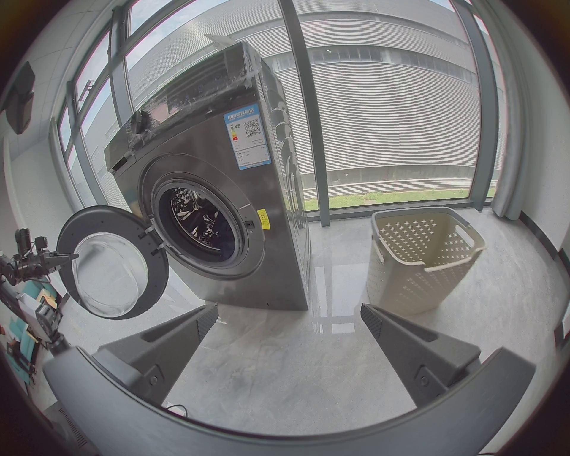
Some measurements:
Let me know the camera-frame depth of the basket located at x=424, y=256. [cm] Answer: 55.6
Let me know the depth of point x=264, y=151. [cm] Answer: 26.3
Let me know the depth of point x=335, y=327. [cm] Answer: 52.1
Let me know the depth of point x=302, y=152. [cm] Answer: 87.8
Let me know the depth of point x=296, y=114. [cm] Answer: 76.7
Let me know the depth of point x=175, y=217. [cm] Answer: 49.4
